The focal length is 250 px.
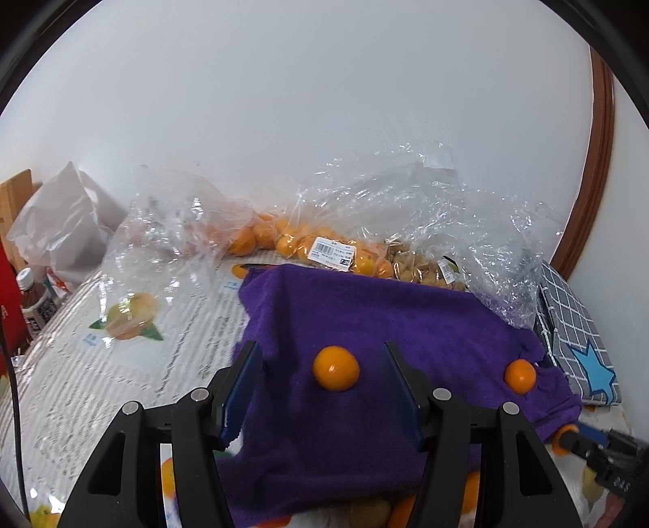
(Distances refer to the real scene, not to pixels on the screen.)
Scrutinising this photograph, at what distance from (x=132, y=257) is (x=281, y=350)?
7.39 inches

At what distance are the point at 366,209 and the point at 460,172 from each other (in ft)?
0.666

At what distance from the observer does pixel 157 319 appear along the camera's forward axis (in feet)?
0.661

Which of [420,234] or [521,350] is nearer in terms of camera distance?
[521,350]

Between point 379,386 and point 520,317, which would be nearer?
point 379,386

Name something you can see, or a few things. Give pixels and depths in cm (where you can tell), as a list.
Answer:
- small orange (336, 368): 17.0 cm
- bottle (35, 301)
- bagged oranges (308, 244): 34.5 cm

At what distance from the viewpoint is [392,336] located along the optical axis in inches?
9.68

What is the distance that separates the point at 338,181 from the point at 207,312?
26.9 cm

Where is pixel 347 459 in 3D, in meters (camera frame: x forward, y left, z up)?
(0.133, -0.017, -0.117)

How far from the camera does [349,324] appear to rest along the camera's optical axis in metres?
0.250

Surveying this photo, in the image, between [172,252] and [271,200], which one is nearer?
[172,252]

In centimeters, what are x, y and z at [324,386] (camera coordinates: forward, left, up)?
(17.3, -0.2, -7.7)

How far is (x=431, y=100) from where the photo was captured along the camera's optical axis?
301mm

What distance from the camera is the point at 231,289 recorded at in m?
0.264

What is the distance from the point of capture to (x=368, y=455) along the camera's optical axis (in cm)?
13.7

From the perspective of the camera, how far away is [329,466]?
0.126m

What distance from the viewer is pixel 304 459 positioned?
0.128 m

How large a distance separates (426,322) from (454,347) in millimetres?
46
